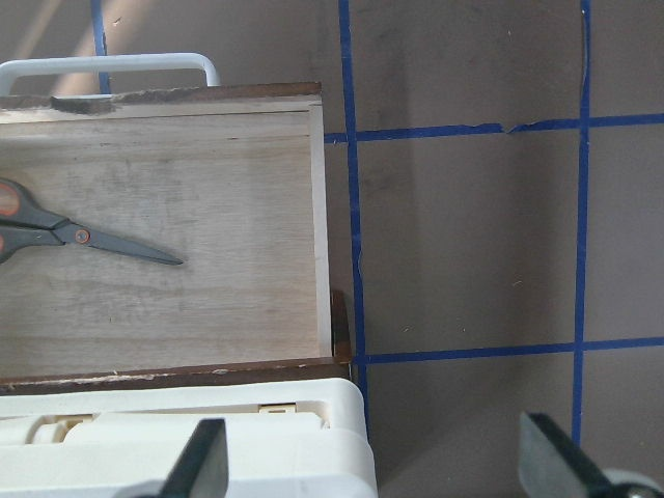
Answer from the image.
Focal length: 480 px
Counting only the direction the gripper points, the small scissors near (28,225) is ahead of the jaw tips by 0.217 m.
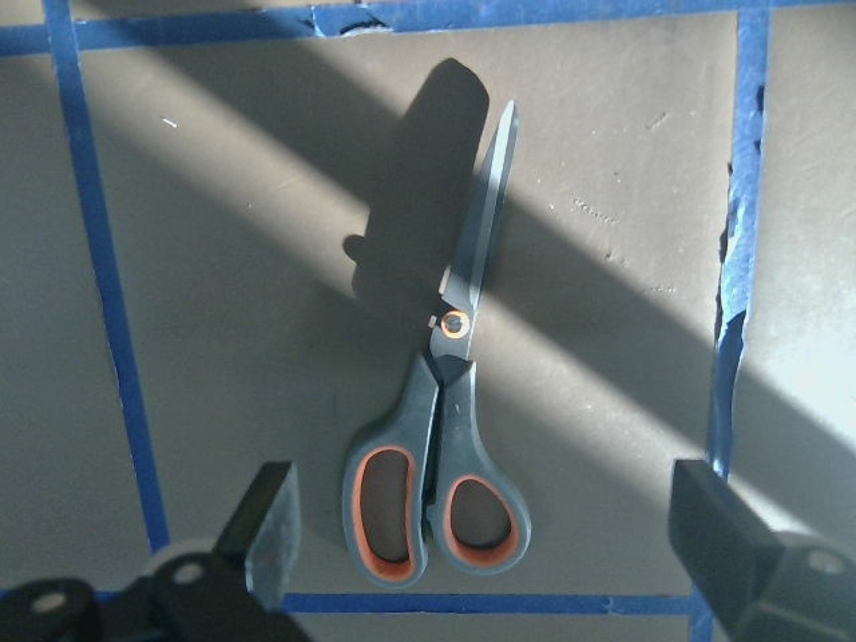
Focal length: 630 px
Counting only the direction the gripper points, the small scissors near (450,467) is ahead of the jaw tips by 0.077 m.
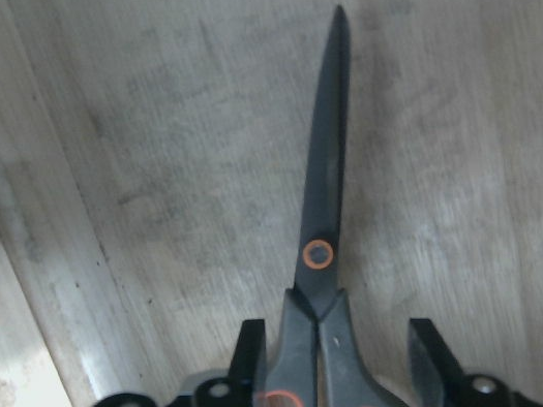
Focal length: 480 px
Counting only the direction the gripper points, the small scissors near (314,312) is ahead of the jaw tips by 0.006 m.
